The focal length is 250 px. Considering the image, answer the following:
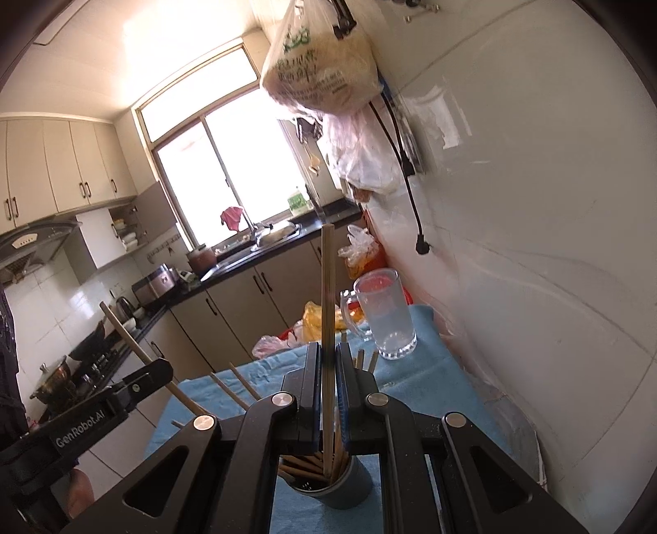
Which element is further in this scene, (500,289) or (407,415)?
(500,289)

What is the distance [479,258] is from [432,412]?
27.2 cm

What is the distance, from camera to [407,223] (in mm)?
717

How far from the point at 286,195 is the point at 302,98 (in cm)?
155.9

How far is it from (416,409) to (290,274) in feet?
4.06

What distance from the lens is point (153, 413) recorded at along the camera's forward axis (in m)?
1.00

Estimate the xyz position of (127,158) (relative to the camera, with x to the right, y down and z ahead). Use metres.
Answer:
(-1.775, -1.135, 1.538)

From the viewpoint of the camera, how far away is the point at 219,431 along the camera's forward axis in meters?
0.06

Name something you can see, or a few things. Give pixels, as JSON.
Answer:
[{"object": "stove", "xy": [85, 366]}]

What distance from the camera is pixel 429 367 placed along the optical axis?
0.39m

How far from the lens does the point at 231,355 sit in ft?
5.57

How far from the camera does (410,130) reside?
402 mm

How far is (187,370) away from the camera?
1.46 meters

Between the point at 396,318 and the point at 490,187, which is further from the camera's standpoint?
the point at 396,318

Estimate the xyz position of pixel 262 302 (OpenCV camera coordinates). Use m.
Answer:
(-0.386, 0.114, 1.552)

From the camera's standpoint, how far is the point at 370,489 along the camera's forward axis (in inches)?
9.31

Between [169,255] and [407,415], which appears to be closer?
[407,415]

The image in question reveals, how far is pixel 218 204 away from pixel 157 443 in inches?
74.08
